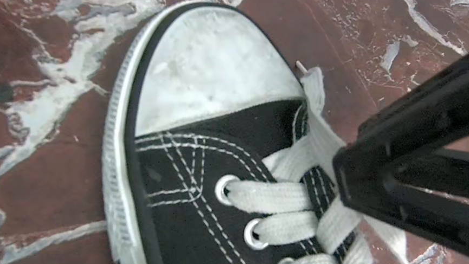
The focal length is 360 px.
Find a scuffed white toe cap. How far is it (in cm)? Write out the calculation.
Location: (217, 69)
Endpoints: (194, 8), (219, 115)
Apparent size = √((219 − 194)² + (115 − 8)²) = 110 px
True size ≈ 4.2 cm
Depth = focal length × true size / apparent size = 360 × 4.2 / 110 = 13.7 cm
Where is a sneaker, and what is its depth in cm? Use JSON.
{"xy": [206, 220], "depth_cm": 12.0}
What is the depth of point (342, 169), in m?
0.10
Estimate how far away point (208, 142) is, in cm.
12.3
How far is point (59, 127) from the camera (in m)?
0.14
